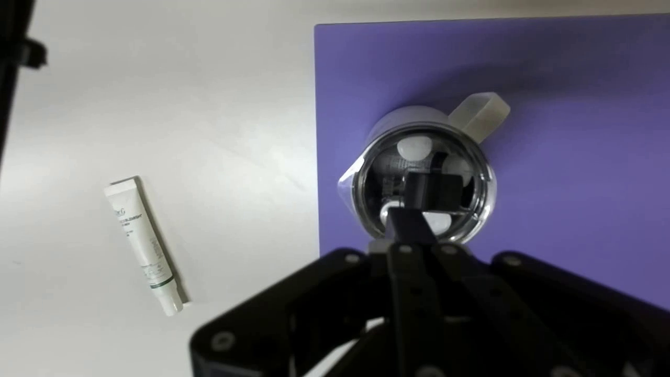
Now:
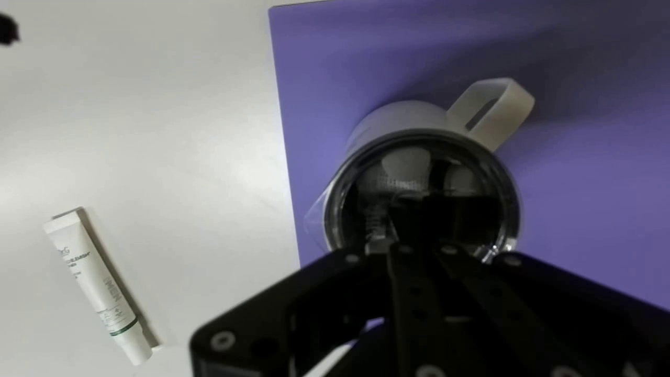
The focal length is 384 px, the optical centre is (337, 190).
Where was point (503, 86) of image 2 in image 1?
[488, 97]
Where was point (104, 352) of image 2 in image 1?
[139, 305]
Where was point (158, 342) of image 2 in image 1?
[188, 299]
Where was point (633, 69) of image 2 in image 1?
[592, 93]
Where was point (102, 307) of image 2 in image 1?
[147, 262]
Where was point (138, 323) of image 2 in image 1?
[174, 280]
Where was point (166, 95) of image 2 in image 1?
[222, 88]
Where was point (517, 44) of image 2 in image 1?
[505, 67]
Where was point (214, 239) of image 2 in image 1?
[248, 210]
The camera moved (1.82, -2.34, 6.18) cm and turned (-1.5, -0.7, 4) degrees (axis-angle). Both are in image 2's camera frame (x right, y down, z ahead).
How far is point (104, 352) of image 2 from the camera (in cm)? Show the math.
Same point in image 1: (139, 305)
Lens distortion: small
With the camera's turn undone = (139, 305) rotated by (1.5, 0.7, -4) degrees = (154, 307)
Shift in x = 154 - 104 = 50 px
Pixels from centre = 154 - 337 = -183 px
Depth = (focal length * move right - pixels from centre * move ahead) / shift = (384 * 1.82 - (-183) * 6.18) / 50 = (698.88 - (-1130.94)) / 50 = 1829.82 / 50 = 36.6 cm
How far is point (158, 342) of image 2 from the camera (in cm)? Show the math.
Same point in image 1: (188, 299)
Lens distortion: small
With the camera's turn undone = (188, 299) rotated by (1.5, 0.7, -4) degrees = (202, 298)
Shift in x = 202 - 158 = 44 px
Pixels from centre = 202 - 337 = -135 px
Depth = (focal length * move right - pixels from centre * move ahead) / shift = (384 * 1.82 - (-135) * 6.18) / 44 = (698.88 - (-834.3)) / 44 = 1533.18 / 44 = 34.8 cm
